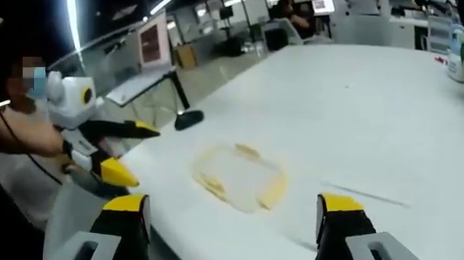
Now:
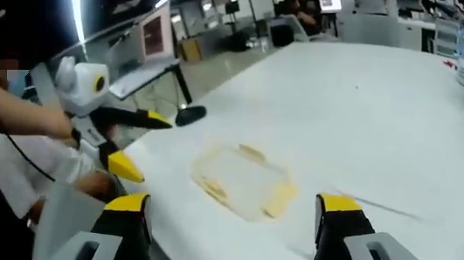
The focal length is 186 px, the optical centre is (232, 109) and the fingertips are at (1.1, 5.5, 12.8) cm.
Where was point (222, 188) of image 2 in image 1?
[220, 184]
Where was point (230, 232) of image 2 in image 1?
[229, 224]
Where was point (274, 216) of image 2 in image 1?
[270, 208]
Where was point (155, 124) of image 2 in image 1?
[145, 133]
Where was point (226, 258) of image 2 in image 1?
[226, 248]
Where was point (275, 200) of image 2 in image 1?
[270, 193]
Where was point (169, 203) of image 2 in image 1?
[169, 201]
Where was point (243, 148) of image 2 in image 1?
[239, 147]
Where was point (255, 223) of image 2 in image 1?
[252, 215]
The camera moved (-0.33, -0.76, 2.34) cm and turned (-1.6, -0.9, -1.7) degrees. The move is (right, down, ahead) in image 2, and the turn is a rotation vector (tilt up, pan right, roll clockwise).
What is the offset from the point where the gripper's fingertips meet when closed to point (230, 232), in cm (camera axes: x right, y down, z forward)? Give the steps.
In image 1: (229, 224)
Lens distortion: too large to triangulate
Depth by eye ≈ 22.1 cm
Right of the camera ≈ -0.3 cm
Down from the camera ≈ 17.5 cm
Offset = (right, down, depth) − fingertips = (-0.3, 17.5, 22.1) − (1.1, 5.5, 12.8) = (-1.4, 12.0, 9.3) cm
Between the fingers? no
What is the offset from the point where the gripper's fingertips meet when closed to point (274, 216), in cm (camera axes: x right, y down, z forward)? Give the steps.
In image 1: (270, 208)
Lens distortion: too large to triangulate
Depth by eye ≈ 22.6 cm
Right of the camera ≈ 6.0 cm
Down from the camera ≈ 15.2 cm
Offset = (right, down, depth) − fingertips = (6.0, 15.2, 22.6) − (1.1, 5.5, 12.8) = (4.9, 9.7, 9.8) cm
Between the fingers? no
